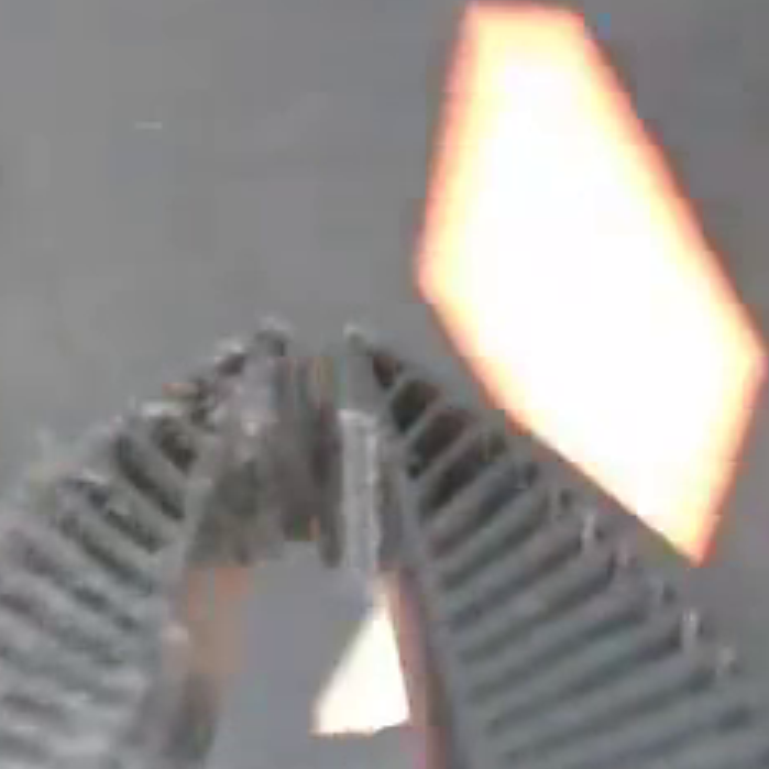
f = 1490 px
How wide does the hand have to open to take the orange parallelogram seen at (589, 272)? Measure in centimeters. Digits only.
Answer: 3.4
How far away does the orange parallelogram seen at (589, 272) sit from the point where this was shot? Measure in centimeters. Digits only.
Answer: 19.1
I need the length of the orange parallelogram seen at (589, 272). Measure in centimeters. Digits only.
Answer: 6.9
